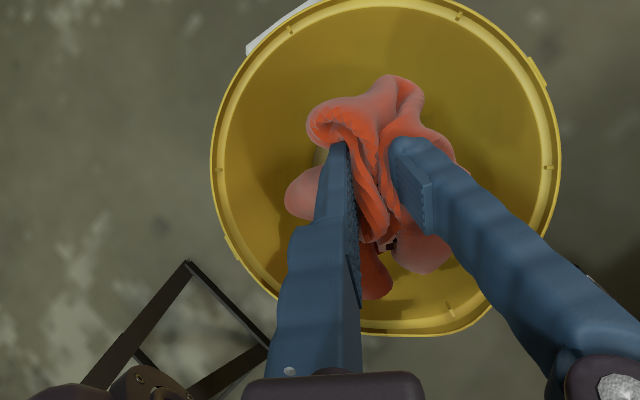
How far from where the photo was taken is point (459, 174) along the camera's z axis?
0.14 meters

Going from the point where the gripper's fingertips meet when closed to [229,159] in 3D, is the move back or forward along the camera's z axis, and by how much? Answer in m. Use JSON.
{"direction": "forward", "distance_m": 0.107}

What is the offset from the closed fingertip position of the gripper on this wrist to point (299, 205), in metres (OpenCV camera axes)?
(-0.039, 0.026, 0.114)

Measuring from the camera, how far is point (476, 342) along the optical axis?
0.52 m

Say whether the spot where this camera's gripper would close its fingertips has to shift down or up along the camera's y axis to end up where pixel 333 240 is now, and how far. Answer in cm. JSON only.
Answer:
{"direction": "down", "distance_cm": 3.5}

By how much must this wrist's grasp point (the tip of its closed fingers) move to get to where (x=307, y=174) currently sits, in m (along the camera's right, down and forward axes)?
(-0.031, -0.002, 0.087)

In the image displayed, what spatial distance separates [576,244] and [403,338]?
0.954 feet

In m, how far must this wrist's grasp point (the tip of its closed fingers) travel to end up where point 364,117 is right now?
0.04

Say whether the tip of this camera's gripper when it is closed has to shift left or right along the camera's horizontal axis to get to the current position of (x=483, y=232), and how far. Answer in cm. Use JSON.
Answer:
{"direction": "right", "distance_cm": 3.8}

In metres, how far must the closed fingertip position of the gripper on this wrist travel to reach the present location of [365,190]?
0.03

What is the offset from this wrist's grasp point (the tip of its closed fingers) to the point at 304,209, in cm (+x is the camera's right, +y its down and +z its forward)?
(-3.5, 2.9, 11.4)

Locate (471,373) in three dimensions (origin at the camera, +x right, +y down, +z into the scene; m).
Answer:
(0.238, 0.272, 0.520)

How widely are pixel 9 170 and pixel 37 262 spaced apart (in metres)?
0.19

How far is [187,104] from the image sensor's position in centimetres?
57.3

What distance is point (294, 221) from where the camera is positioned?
42.0 centimetres

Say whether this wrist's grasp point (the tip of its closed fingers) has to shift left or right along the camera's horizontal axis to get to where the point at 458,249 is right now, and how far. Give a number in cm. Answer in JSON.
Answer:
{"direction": "right", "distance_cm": 3.8}

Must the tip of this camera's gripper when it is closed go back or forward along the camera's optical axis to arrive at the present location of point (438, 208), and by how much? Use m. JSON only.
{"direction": "back", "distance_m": 0.054}

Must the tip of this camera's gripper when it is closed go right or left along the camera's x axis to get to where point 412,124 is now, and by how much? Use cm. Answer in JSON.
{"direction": "right", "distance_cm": 3.4}

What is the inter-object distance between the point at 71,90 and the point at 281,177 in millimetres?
484

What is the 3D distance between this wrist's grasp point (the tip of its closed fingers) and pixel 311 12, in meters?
0.15
